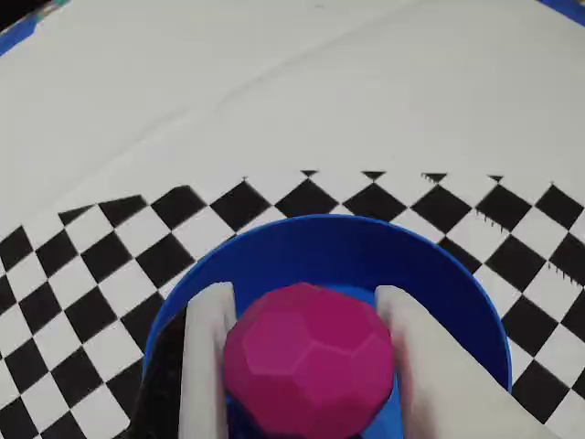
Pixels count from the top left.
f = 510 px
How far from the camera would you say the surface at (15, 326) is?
6.7 inches
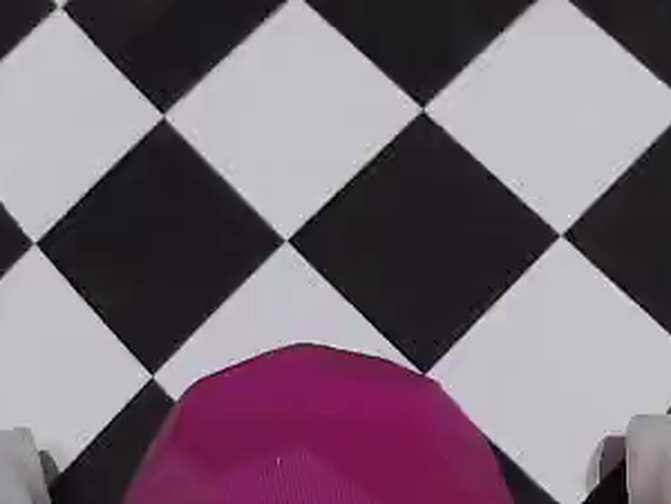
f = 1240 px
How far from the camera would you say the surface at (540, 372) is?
4.8 inches
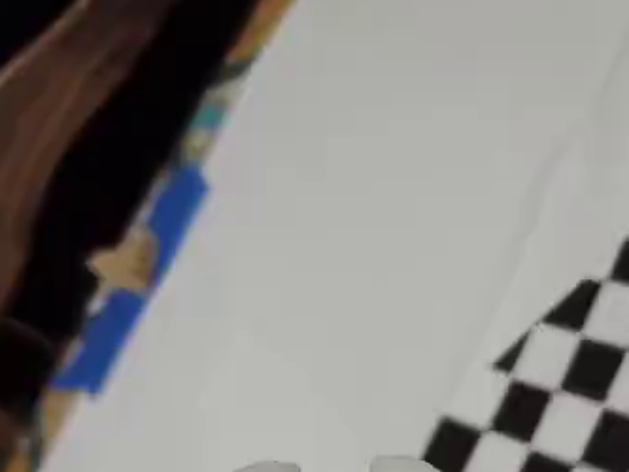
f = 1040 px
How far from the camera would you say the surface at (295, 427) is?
15.5 inches
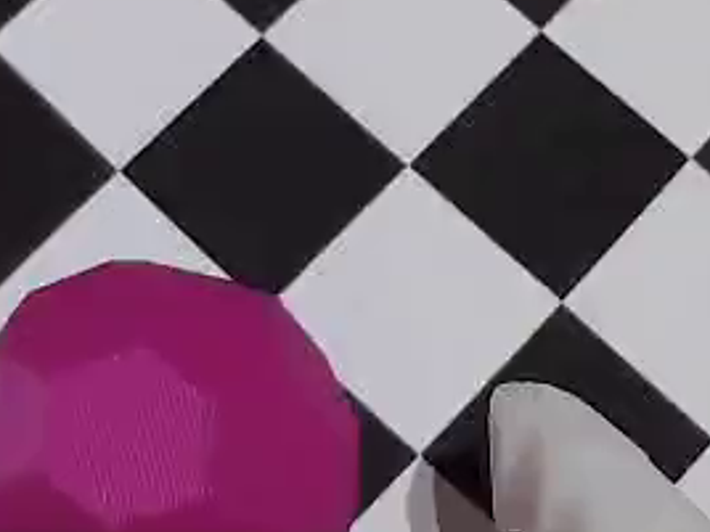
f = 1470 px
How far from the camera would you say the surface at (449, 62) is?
5.7 inches
